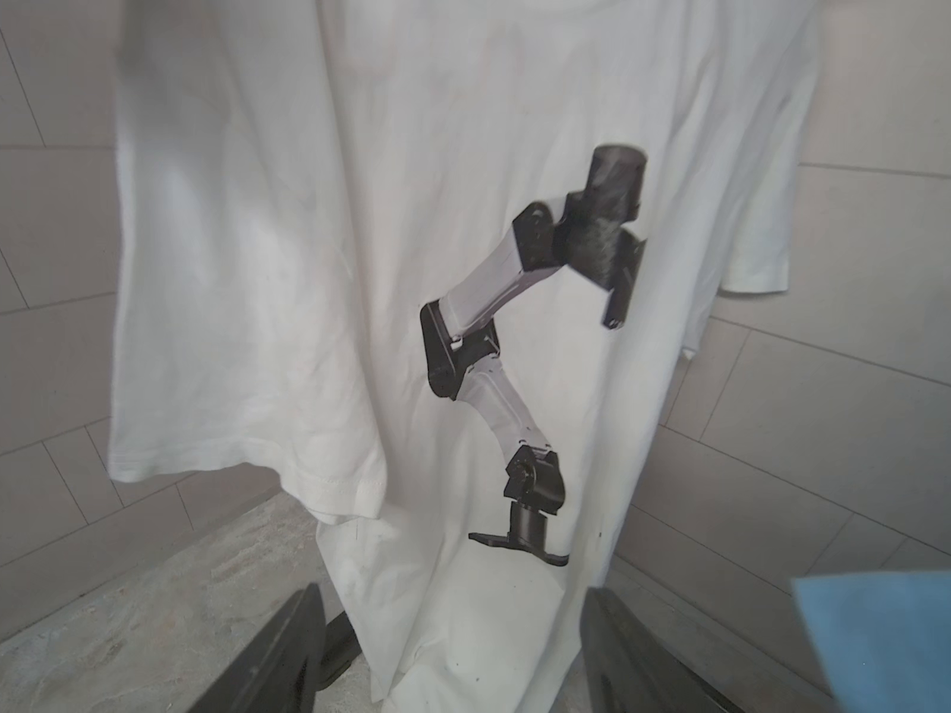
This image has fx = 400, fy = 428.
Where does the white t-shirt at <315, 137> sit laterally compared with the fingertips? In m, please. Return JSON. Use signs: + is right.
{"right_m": -0.071}

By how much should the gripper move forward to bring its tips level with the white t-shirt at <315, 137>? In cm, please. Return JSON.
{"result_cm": 17.0}

